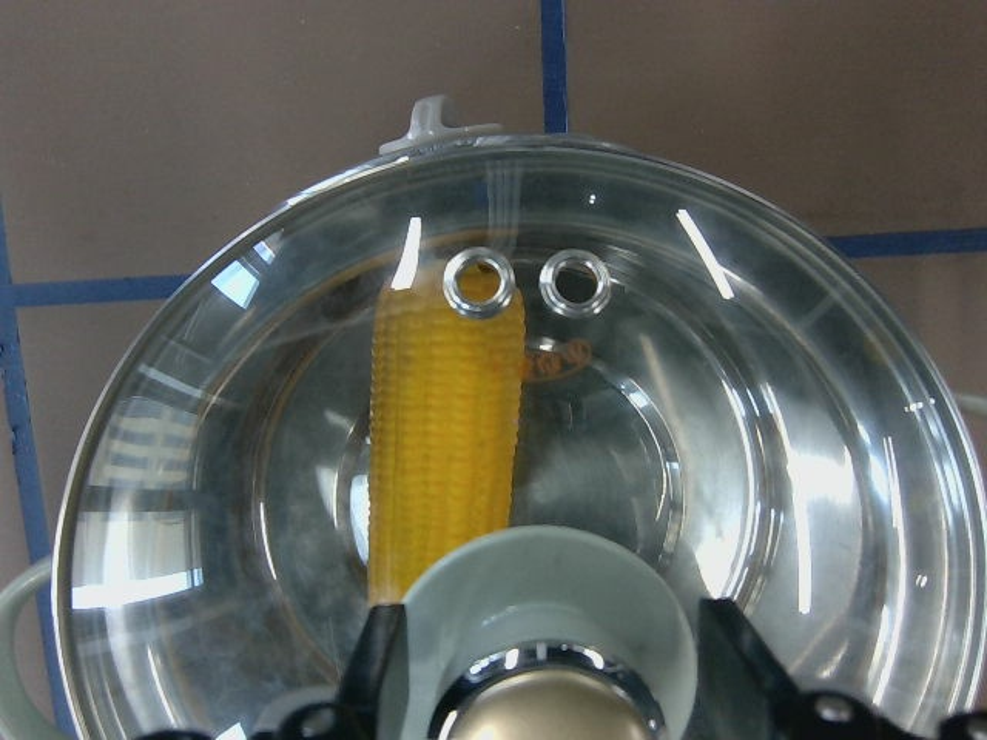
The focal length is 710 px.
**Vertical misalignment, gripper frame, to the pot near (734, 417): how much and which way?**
up by 3.4cm

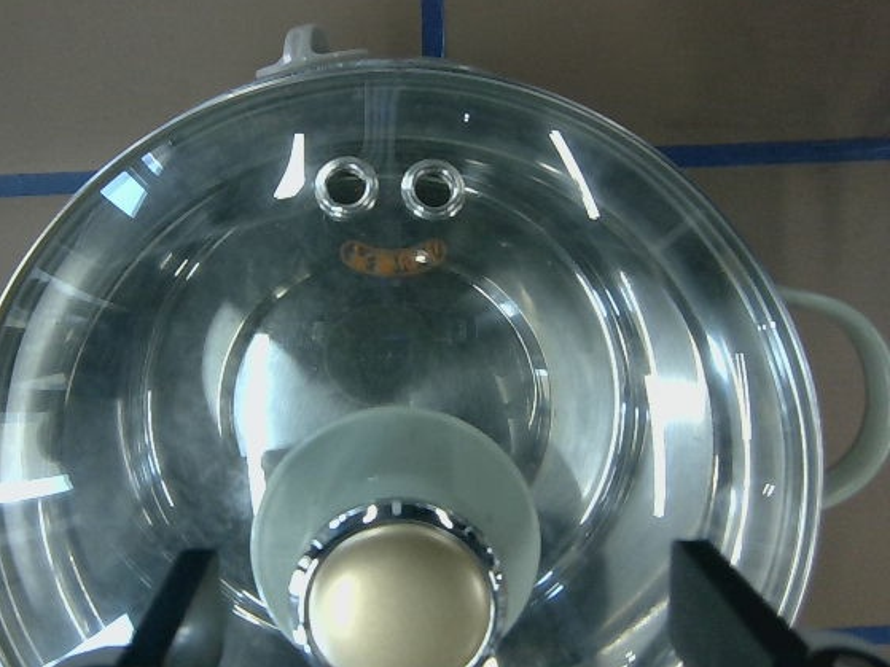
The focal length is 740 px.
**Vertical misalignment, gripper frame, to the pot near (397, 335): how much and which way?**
up by 3.1cm

